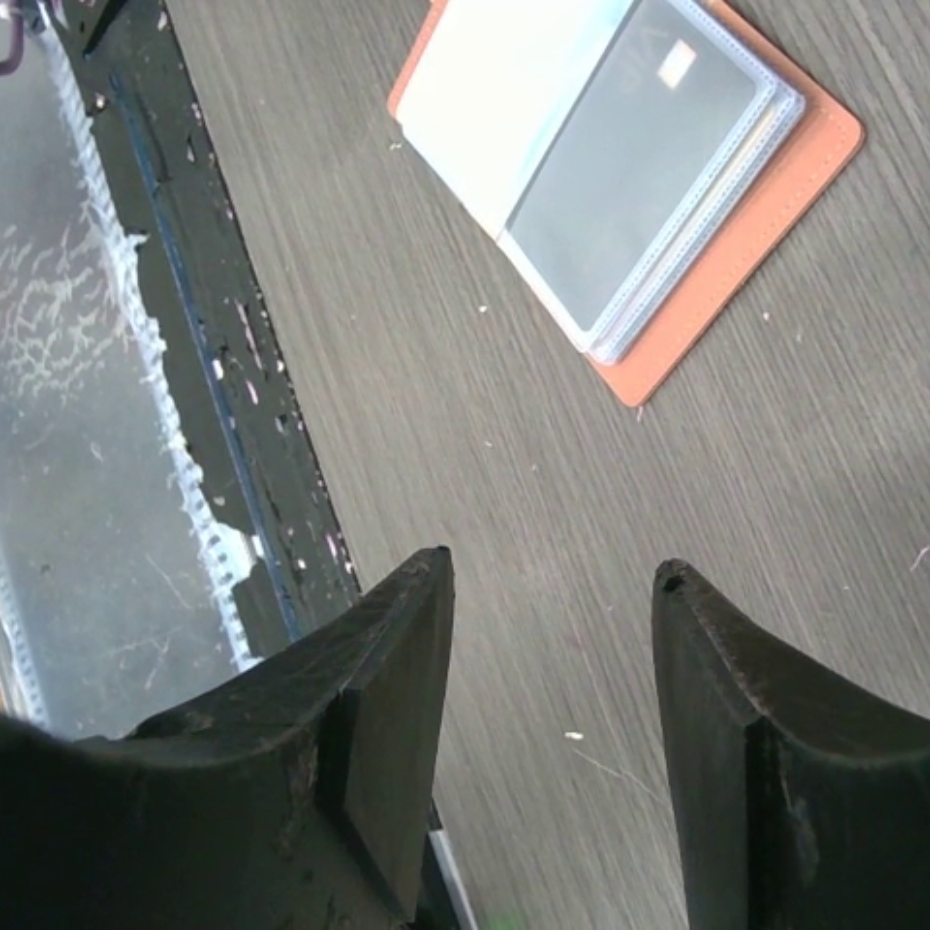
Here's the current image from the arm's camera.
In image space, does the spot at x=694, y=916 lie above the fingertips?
No

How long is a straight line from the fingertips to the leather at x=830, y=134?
Roughly 14.4 cm

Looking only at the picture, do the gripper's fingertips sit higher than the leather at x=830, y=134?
No

